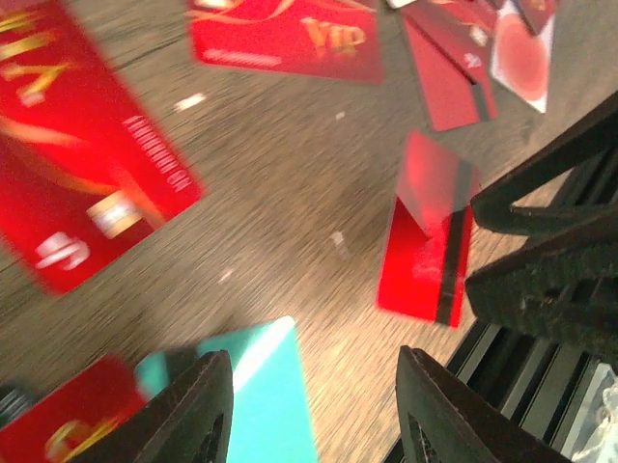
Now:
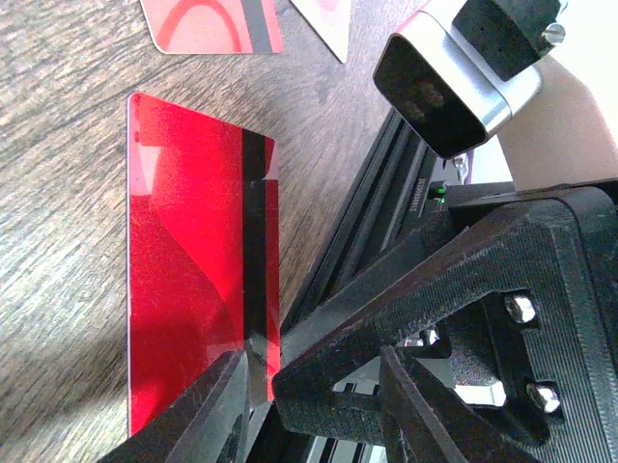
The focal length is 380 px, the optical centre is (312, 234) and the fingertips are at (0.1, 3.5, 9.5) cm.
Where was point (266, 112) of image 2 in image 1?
[487, 154]
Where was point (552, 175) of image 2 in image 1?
out of view
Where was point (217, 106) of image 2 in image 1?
[461, 153]
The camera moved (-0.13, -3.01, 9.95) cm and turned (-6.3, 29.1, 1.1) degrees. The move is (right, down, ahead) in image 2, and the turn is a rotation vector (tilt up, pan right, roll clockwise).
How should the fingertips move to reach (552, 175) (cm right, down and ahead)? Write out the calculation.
In image 1: out of view, so can't triangulate
Depth ≈ 11.4 cm
Right of the camera = (x − centre x) × depth / focal length = (552 − 312) × 11.4 / 380 = 7.2 cm
Down from the camera = (y − centre y) × depth / focal length = (175 − 234) × 11.4 / 380 = -1.8 cm
Offset = (right, down, depth) − fingertips = (7.2, -1.8, 11.4) − (0.1, 3.5, 9.5) = (7.1, -5.3, 1.9) cm
Would the fingertips close on that exact spot? no
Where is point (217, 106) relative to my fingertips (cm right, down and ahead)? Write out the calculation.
In image 1: (461, 153)
Lens distortion: small
With the camera's turn undone = (461, 153) rotated by (6.3, -29.1, -1.1) degrees = (260, 113)
Parallax in x = 260 − 217 = 43 px
Pixels from centre = 260 − 312 = -52 px
Depth = (focal length × move right − pixels from centre × move ahead) / parallax = (380 × (-0.13) − (-52) × 9.95) / 43 = (-49.4 − (-517.4)) / 43 = 468 / 43 = 10.9 cm
Right of the camera = (x − centre x) × depth / focal length = (217 − 312) × 10.9 / 380 = -2.7 cm
Down from the camera = (y − centre y) × depth / focal length = (106 − 234) × 10.9 / 380 = -3.7 cm
Offset = (right, down, depth) − fingertips = (-2.7, -3.7, 10.9) − (0.1, 3.5, 9.5) = (-2.8, -7.2, 1.4) cm
Would the fingertips close on that exact spot? no
